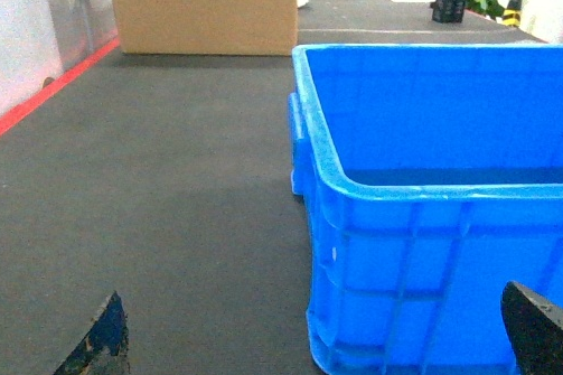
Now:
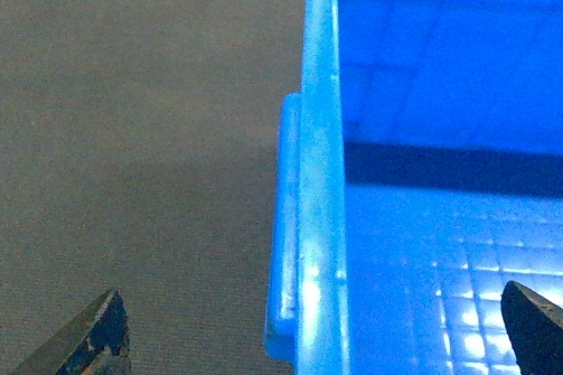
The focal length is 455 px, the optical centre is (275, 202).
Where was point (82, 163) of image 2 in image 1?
[160, 192]
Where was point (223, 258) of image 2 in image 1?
[255, 224]
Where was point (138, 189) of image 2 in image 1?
[197, 200]
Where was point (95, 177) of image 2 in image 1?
[170, 197]
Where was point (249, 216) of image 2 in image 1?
[268, 207]
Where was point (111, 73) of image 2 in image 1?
[170, 154]
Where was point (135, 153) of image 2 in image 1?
[193, 186]
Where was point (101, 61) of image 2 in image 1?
[162, 149]
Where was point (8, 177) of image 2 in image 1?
[114, 200]
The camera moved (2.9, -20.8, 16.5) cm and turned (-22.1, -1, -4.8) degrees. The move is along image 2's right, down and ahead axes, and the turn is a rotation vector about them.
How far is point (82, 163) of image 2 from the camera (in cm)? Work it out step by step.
Same point in image 1: (160, 192)
Lens distortion: small
Without the rotation = (160, 192) rotated by (22.1, 1, 4.8) degrees = (167, -4)
Disparity in y = -4 - 163 = -167 px
Pixels from centre = -4 - 202 = -206 px
Depth = (focal length * move down - pixels from centre * move ahead) / disparity = (455 * (-20.8) - (-206) * 16.5) / (-167) = (-9464 - (-3399)) / (-167) = -6065 / (-167) = 36.3 cm
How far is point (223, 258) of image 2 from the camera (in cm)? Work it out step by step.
Same point in image 1: (255, 224)
Lens distortion: small
Without the rotation = (255, 224) rotated by (22.1, 1, 4.8) degrees = (268, 41)
Disparity in y = 41 - 258 = -217 px
Pixels from centre = 41 - 202 = -161 px
Depth = (focal length * move down - pixels from centre * move ahead) / disparity = (455 * (-20.8) - (-161) * 16.5) / (-217) = (-9464 - (-2656.5)) / (-217) = -6807.5 / (-217) = 31.4 cm
